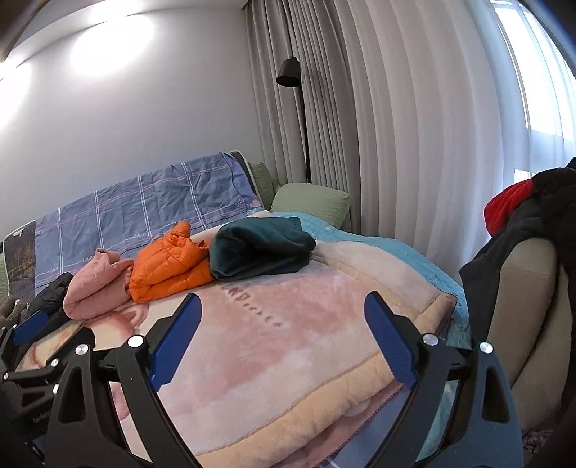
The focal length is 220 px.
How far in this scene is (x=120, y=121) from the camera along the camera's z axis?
1046 mm

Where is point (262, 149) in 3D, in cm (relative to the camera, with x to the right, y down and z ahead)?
(-17.9, -70.3, 171.2)

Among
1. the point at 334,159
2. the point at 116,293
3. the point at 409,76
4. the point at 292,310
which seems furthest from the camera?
the point at 334,159

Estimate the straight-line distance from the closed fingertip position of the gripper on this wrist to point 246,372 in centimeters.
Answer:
20.2

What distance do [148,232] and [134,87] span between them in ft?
3.530

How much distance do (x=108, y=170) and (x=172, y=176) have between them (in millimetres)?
484

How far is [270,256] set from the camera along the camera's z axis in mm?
490

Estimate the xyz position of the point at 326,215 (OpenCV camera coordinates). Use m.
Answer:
(0.200, -0.096, 1.047)

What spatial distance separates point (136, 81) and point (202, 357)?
5.762 feet

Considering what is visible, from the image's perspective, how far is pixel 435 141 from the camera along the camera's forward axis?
27.43 inches

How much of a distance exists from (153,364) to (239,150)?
173.0 cm

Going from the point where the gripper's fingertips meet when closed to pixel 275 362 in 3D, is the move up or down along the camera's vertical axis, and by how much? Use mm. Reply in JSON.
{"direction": "down", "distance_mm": 136}

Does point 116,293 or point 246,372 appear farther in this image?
point 116,293

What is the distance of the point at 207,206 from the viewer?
124.5cm

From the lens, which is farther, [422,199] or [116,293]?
[422,199]

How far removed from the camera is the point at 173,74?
3.848 feet

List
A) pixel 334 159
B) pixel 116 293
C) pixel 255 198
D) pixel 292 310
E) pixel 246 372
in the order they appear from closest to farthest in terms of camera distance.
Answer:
pixel 246 372 → pixel 292 310 → pixel 116 293 → pixel 334 159 → pixel 255 198

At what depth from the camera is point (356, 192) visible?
45.61 inches

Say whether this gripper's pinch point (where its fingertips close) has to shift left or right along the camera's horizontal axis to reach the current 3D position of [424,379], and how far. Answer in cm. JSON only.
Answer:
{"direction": "right", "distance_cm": 4.5}

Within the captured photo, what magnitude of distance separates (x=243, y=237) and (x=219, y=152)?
1.288 m

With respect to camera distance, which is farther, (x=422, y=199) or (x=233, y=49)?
(x=233, y=49)

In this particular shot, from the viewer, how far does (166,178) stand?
1.194 m

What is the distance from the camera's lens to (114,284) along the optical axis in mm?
435

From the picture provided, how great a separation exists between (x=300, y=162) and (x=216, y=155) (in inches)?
22.48

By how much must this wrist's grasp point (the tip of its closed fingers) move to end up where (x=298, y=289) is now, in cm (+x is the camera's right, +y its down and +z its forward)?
(2.6, 6.7, 28.5)

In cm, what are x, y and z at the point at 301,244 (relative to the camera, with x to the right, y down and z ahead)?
(3.6, 2.1, 49.5)

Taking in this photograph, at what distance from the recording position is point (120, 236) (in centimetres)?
98.0
